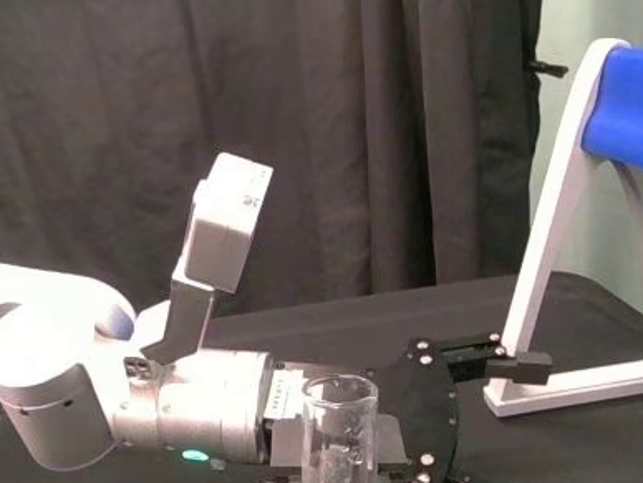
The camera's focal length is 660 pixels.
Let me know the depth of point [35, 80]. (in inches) About 44.6 in.
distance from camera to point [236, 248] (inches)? About 9.8 in.
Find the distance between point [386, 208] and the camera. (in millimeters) About 1008 mm.
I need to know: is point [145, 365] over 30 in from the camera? No.
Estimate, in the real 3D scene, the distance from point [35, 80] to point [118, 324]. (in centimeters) About 92.3 cm.
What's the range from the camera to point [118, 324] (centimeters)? About 37.1 cm.
